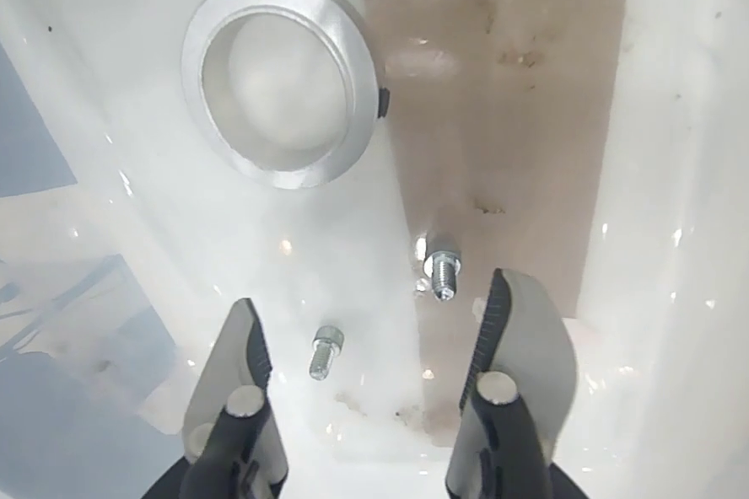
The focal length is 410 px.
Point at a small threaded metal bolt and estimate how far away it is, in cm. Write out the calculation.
Position in the image: (329, 340)
Edge pixels: (315, 378), (334, 326)
Size in pixels = sqrt((334 - 315)^2 + (378 - 326)^2) = 55 px
Real size: about 2.3 cm
Depth = focal length * real size / size in pixels = 410 * 2.3 / 55 = 17.1 cm
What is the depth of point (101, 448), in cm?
11.7
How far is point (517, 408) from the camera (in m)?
0.083
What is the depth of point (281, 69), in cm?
10.4
